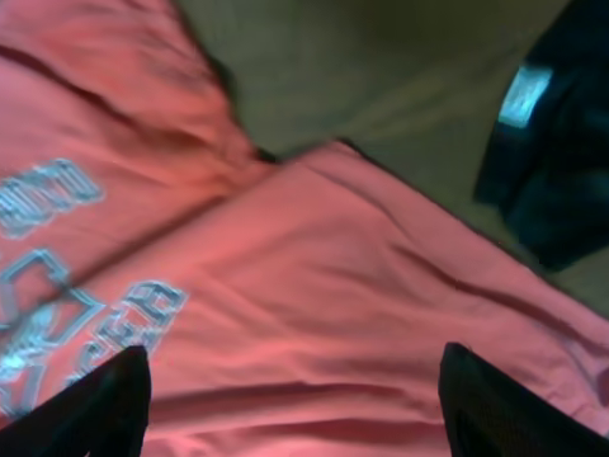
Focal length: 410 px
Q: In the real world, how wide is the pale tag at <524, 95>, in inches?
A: Around 0.9 in across.
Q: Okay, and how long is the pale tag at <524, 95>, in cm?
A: around 4.7 cm
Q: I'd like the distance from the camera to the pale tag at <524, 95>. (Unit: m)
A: Roughly 0.305 m.
